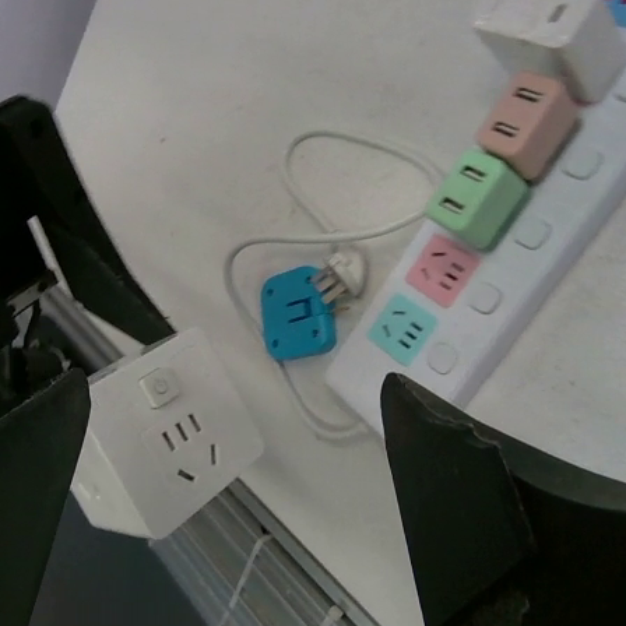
- A horizontal line sweeps down the photo from the top edge. Which of the free pink socket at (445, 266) or the plug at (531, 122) does it touch first?
- The plug.
- If this picture were rotated 90 degrees clockwise, which of the plug or the free pink socket would be further left?
- The free pink socket.
- Swinging the camera left or right would put the plug farther from the centre of view. Which is it?
- Left.
